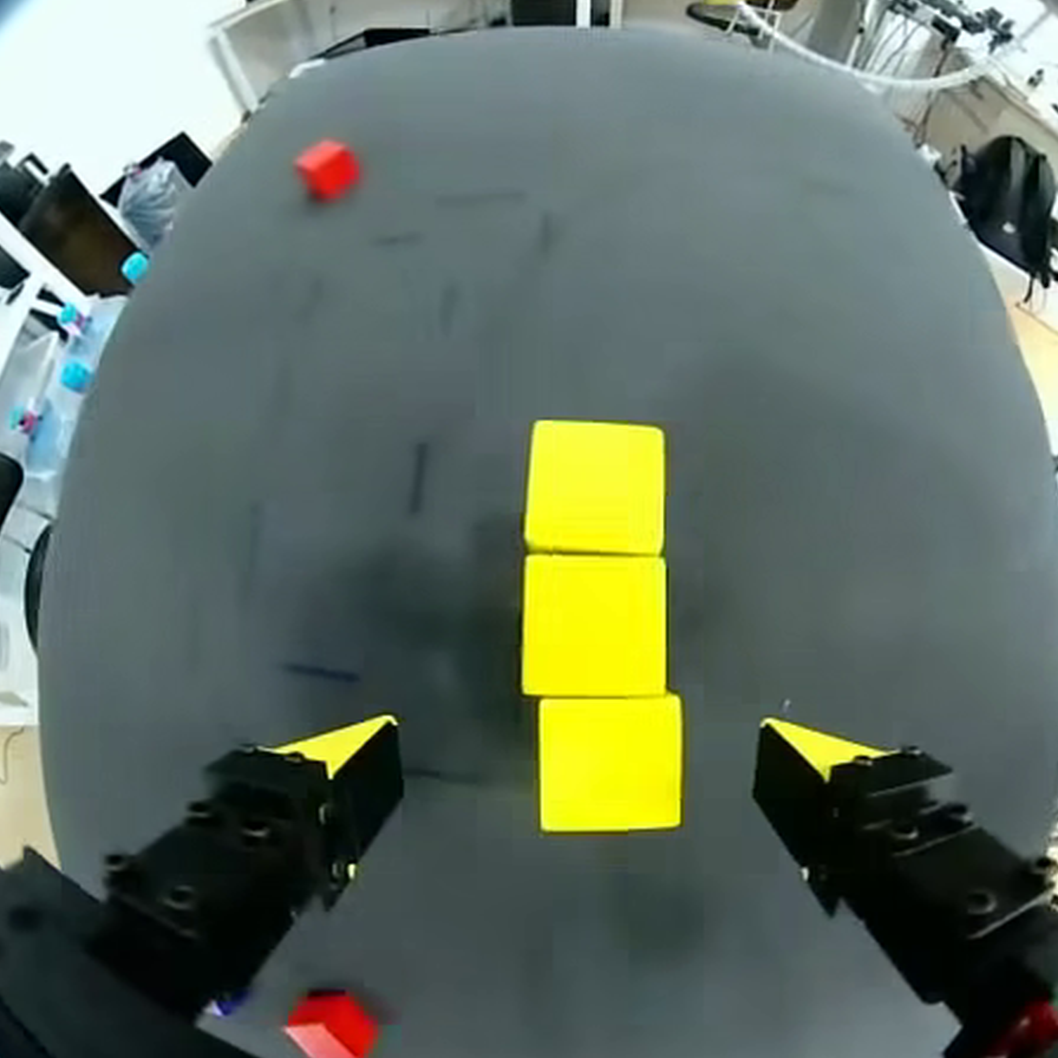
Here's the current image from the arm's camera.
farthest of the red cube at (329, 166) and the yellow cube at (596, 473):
The red cube.
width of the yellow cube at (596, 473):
1.2 in.
